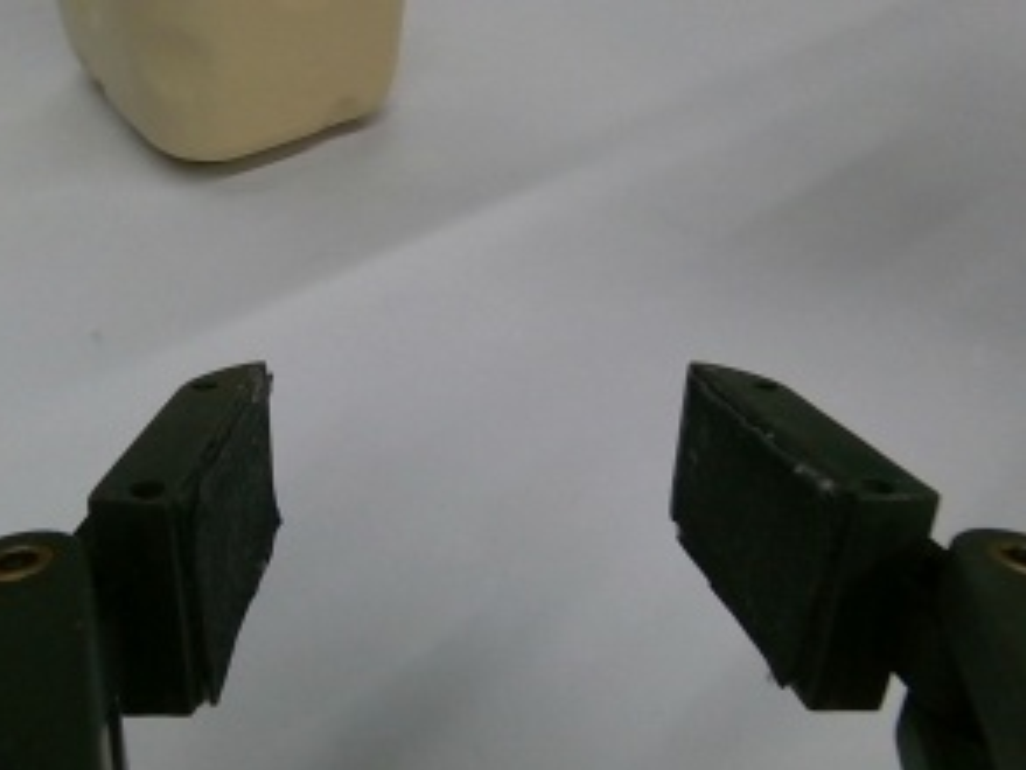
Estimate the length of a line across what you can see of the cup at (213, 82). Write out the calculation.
Actual span: about 8.4 cm
Edges: (96, 82), (390, 82)
Span in pixels = 390 - 96 = 294 px
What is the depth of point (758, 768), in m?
0.138
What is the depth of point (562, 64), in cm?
27.8
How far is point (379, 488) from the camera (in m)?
0.163
